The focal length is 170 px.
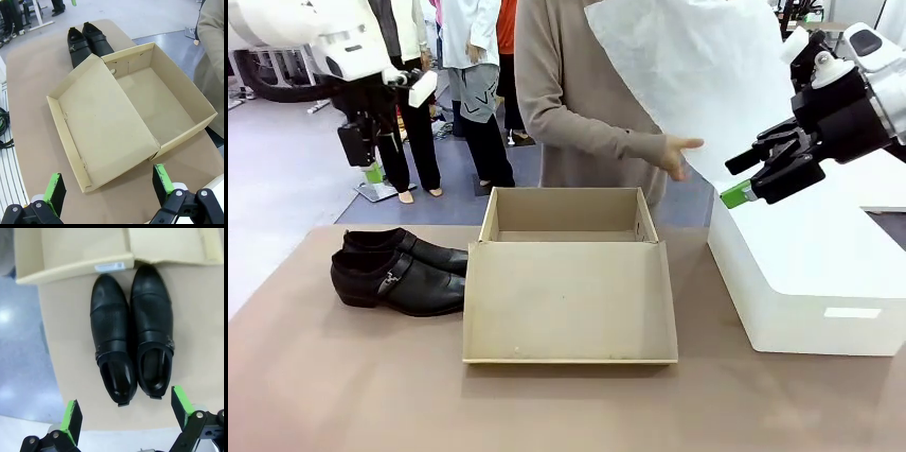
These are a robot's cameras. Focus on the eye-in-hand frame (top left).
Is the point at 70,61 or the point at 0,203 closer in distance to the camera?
the point at 0,203

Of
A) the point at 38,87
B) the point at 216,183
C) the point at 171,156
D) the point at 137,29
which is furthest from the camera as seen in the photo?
the point at 137,29

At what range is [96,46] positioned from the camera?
65.2cm

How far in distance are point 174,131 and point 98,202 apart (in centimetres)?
29.1

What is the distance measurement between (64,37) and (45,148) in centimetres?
56.5

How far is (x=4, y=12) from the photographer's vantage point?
72.64 inches

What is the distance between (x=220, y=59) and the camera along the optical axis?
0.356 m

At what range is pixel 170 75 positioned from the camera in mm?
515

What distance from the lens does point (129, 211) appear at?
37.8 cm

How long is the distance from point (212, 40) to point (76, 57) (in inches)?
19.28

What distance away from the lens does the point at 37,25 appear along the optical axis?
232.1cm

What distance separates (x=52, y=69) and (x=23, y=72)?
0.503 feet

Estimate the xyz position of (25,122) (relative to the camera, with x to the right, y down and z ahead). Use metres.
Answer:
(-0.307, 0.036, 0.551)

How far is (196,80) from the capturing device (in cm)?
58.0

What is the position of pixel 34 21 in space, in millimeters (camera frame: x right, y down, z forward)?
(-1294, -1557, 2406)

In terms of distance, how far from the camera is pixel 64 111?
528mm

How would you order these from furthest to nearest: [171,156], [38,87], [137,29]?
[137,29] > [38,87] > [171,156]

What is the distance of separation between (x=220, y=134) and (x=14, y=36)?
290.7cm

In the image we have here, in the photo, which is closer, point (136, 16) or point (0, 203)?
point (0, 203)

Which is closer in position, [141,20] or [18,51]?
[18,51]

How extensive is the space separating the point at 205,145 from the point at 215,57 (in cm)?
24.3

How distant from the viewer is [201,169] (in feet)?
1.311

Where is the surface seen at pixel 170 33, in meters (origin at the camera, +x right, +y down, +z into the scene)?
(0.738, -0.988, 1.918)
